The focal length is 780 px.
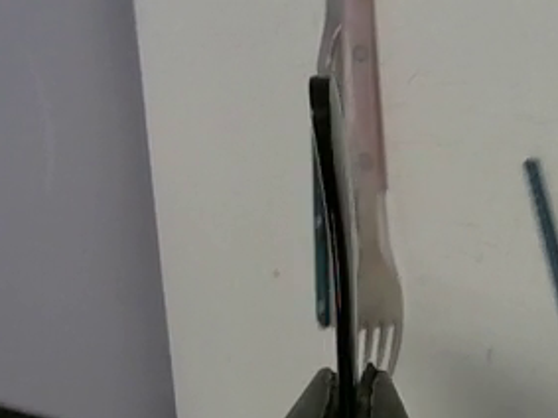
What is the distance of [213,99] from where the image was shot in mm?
529

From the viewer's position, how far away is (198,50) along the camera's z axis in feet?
1.79

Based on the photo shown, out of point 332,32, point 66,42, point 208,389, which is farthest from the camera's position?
point 66,42

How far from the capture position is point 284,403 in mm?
473

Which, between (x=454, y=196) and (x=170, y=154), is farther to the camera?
(x=170, y=154)

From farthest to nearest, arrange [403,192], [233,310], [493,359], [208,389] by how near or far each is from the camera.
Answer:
[208,389] → [233,310] → [403,192] → [493,359]

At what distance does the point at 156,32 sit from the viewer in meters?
0.63

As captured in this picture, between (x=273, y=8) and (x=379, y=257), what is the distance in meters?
0.16

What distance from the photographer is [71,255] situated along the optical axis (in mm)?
716

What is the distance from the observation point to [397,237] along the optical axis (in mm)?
340

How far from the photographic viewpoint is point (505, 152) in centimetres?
26.9

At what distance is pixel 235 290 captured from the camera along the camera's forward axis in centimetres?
53.2

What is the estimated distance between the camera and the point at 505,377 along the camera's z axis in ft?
0.91

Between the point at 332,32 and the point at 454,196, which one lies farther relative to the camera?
the point at 332,32

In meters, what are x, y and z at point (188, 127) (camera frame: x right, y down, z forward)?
(-0.064, -0.058, 0.587)

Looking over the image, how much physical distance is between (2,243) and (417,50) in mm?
486

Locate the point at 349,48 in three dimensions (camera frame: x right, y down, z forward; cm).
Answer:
(3.3, -7.2, 35.9)

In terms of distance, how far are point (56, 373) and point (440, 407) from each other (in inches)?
19.13

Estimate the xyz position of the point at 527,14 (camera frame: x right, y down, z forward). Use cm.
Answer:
(8.2, -6.4, 25.5)

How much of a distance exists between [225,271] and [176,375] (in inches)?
7.59

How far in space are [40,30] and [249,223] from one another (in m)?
0.31

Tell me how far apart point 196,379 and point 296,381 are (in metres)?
0.21

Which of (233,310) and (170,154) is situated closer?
(233,310)
